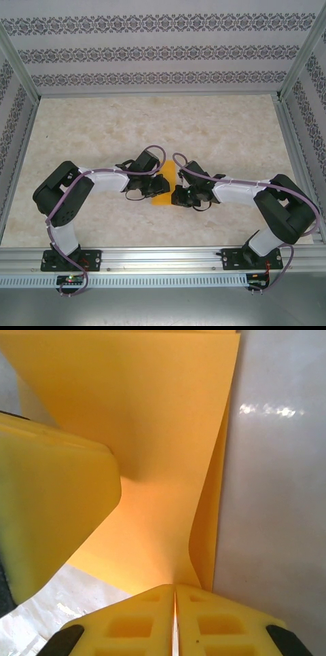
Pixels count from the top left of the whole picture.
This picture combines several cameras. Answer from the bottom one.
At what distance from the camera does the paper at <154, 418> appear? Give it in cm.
7.9 cm
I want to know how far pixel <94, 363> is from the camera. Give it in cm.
8.6 cm
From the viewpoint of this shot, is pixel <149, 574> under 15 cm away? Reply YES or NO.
YES
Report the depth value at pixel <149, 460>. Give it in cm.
8.4 cm
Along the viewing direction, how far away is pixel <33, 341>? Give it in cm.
9.8 cm
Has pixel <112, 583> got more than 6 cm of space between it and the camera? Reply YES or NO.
YES
